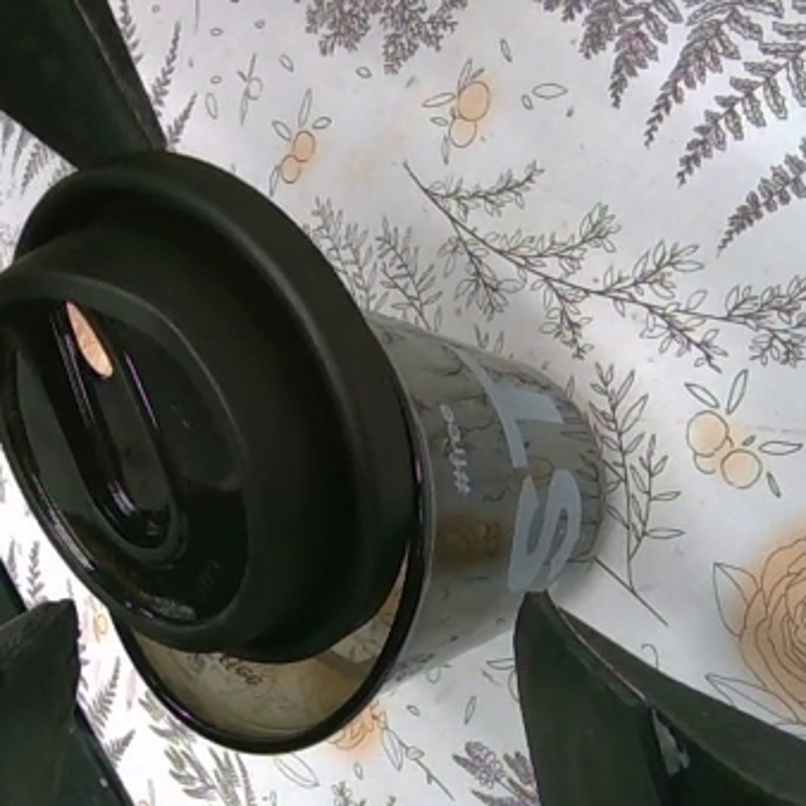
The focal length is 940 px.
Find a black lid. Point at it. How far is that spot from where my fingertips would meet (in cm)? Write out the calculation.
Where the fingertips would meet: pixel (297, 622), depth ≈ 14.9 cm
Black lid: pixel (222, 490), depth ≈ 13.4 cm
Ahead = object depth - fingertip depth = 13.4 - 14.9 = -1.5 cm
Right of the fingertips ≈ -1.0 cm
Down from the fingertips ≈ -2.1 cm
Straight-line distance = sqrt(ahead^2 + right^2 + down^2) = sqrt((-1.5)^2 + (-1.0)^2 + (-2.1)^2) = 2.8 cm
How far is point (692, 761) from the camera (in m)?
0.086
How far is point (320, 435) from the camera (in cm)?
13.1
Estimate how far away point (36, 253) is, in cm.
14.0
